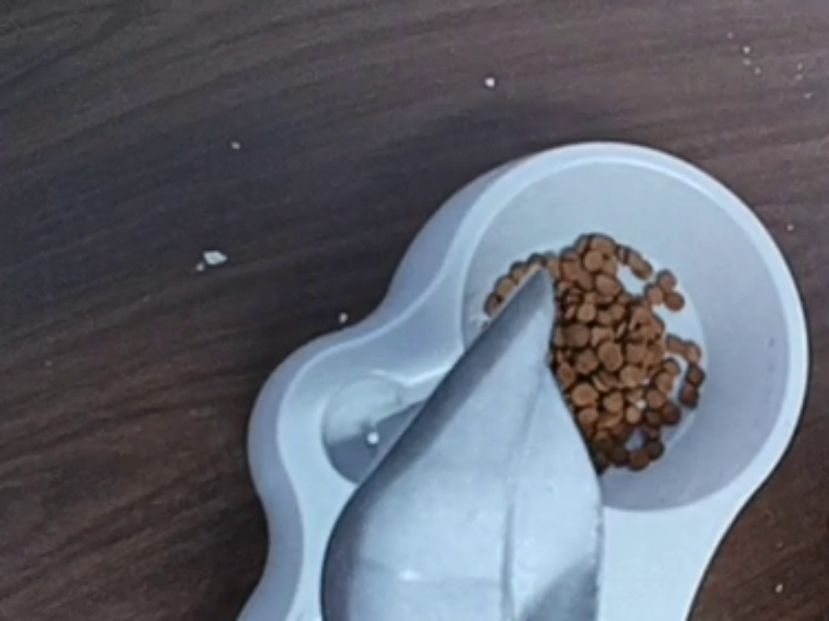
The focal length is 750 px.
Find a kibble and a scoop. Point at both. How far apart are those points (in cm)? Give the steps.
Kibble: pixel (628, 373), depth ≈ 27.8 cm
Scoop: pixel (459, 579), depth ≈ 8.9 cm
Difference across the image ≈ 5.4 cm
Depth difference = 27.8 − 8.9 = 18.9 cm
Straight-line distance = √(difference across the image² + depth difference²) = √(5.4² + 18.9²) = 19.7 cm
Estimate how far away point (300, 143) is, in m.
0.278
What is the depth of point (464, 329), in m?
0.238
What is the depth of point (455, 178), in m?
0.294
